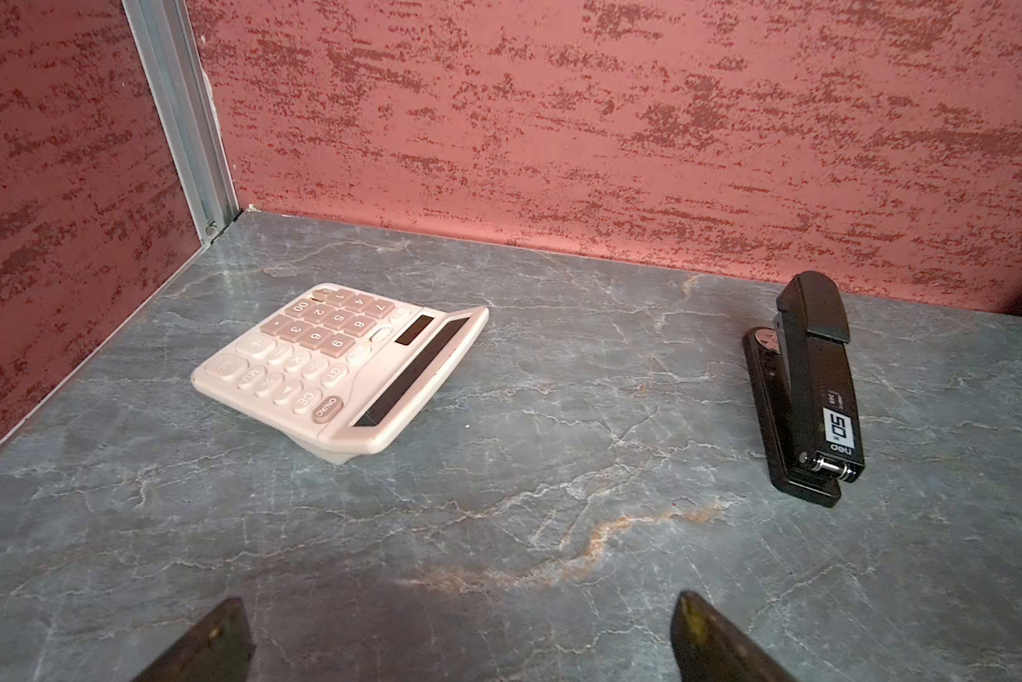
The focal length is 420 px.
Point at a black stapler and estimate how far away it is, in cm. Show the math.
Pixel: (801, 379)
Opposite edges: (786, 286), (830, 506)
Size in pixels = √((830 - 786)² + (506 - 286)²) = 224 px
Real size ≈ 14.3 cm
Distance = focal length · real size / size in pixels = 420 · 14.3 / 224 = 26.8 cm
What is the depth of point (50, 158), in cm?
28.1
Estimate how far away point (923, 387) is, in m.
0.317
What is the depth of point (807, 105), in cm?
34.1
